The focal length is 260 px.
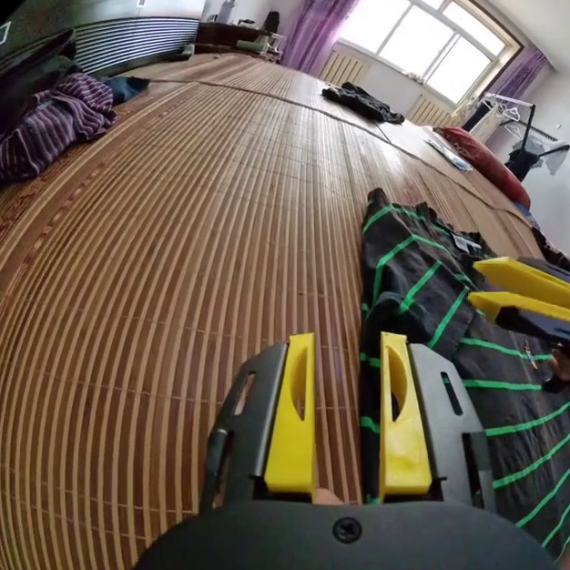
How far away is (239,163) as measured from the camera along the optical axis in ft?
1.573

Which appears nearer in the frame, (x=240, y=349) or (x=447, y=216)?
(x=240, y=349)

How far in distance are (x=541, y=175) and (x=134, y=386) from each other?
513.5cm

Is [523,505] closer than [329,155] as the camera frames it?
Yes

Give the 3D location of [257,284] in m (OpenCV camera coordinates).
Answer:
(-0.034, -0.001, 0.314)

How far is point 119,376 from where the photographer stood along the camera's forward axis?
0.206 m

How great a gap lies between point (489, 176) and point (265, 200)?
73.54 inches

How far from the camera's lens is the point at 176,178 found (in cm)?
40.3

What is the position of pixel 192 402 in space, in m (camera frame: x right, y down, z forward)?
(-0.088, 0.100, 0.211)

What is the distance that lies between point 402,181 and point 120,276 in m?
0.725

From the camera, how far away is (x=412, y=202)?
0.617m

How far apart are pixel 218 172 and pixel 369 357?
39.1 centimetres

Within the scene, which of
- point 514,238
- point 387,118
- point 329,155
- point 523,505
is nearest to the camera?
point 523,505

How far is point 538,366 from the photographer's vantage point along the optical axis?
1.290 ft

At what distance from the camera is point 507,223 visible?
0.936 m

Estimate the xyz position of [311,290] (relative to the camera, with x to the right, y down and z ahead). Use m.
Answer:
(0.034, 0.007, 0.331)

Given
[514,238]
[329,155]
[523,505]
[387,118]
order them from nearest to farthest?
[523,505], [329,155], [514,238], [387,118]

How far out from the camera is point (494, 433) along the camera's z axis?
0.247 m

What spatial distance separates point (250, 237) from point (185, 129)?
374mm

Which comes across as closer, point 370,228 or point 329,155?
point 370,228

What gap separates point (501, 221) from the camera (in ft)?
3.026

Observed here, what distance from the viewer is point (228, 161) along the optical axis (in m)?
0.472

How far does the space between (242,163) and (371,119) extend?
101.2 centimetres
